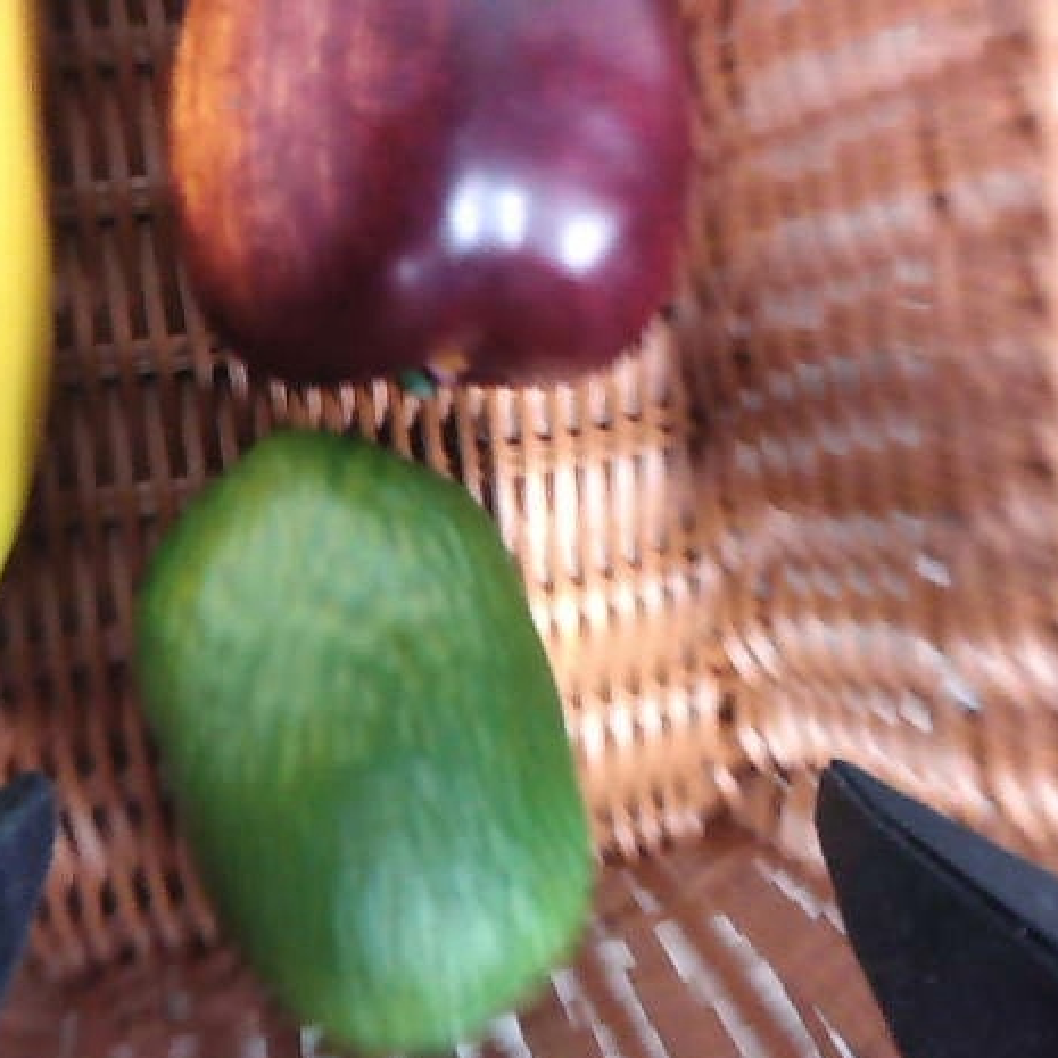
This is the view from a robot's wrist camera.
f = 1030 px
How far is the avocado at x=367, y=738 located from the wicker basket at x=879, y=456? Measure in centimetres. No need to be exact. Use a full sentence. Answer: Measured point to point, the avocado at x=367, y=738 and the wicker basket at x=879, y=456 are 9 centimeters apart.
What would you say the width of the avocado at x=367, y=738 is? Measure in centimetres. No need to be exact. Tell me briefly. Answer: The avocado at x=367, y=738 is approximately 5 centimeters in width.
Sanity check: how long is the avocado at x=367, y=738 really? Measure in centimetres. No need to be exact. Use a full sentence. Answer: The object referred to as the avocado at x=367, y=738 is roughly 8 centimeters long.
